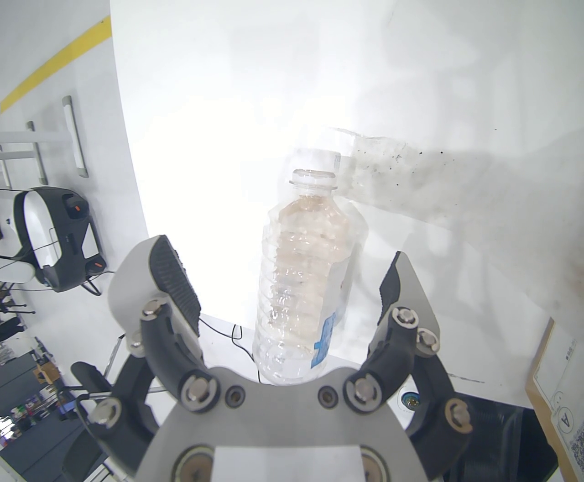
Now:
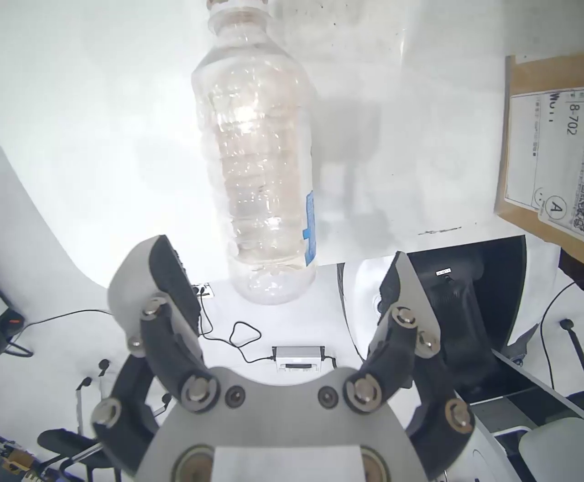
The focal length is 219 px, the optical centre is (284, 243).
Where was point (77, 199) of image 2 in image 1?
[175, 234]
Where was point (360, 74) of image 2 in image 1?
[412, 227]
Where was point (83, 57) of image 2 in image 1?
[207, 150]
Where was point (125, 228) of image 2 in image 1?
[198, 265]
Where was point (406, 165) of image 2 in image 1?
[438, 310]
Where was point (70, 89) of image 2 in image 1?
[193, 167]
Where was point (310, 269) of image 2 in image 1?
[314, 369]
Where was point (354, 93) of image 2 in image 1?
[402, 239]
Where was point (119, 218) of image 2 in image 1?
[197, 257]
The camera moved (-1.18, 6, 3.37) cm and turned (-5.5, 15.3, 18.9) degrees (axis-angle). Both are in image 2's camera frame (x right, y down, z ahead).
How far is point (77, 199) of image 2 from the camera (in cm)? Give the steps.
Match in image 1: (175, 234)
Lens distortion: too large to triangulate
Depth by eye ≈ 18.5 cm
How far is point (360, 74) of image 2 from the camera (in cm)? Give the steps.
Match in image 1: (412, 227)
Lens distortion: too large to triangulate
Depth by eye ≈ 13.7 cm
